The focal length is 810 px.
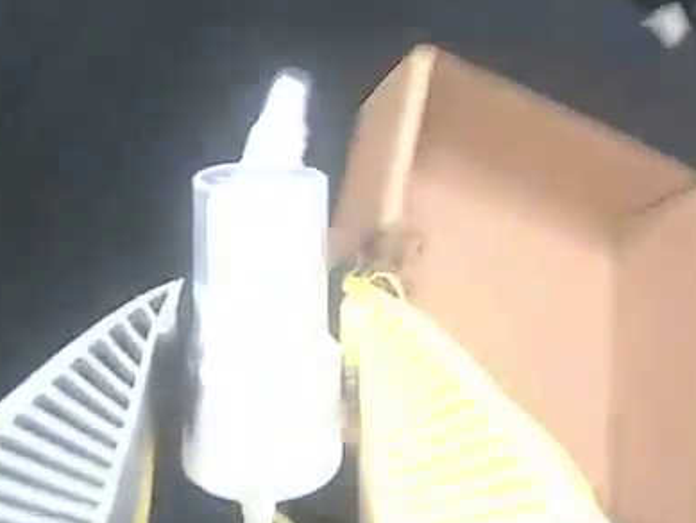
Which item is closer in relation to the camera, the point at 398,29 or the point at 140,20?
the point at 140,20

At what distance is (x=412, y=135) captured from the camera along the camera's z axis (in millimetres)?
328

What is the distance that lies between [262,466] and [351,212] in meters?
0.230

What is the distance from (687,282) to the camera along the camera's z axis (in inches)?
14.61

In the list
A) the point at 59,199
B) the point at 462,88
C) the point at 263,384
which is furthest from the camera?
the point at 462,88

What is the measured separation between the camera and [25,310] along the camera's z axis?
28.0 cm

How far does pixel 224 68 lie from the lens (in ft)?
1.135

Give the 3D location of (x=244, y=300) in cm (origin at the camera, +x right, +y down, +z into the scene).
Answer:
(-1.5, 0.6, 11.8)

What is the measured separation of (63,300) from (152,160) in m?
0.067

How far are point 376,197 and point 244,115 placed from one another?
0.226 feet

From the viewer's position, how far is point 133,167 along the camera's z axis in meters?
0.314

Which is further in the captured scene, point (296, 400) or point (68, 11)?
point (68, 11)

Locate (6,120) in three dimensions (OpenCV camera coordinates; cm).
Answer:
(-12.9, -5.3, 29.8)

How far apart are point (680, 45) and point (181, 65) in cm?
31.1

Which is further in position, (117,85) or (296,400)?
(117,85)

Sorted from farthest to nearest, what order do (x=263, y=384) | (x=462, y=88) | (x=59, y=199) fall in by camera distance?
(x=462, y=88)
(x=59, y=199)
(x=263, y=384)

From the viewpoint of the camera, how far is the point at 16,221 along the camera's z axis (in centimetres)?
28.9

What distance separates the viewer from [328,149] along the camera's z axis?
359 mm

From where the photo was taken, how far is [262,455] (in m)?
0.117

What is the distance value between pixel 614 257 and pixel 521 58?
112mm

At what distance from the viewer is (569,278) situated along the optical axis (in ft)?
1.282

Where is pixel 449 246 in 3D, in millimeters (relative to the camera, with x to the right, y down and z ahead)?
(46, -7, 371)

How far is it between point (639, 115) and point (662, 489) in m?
0.200
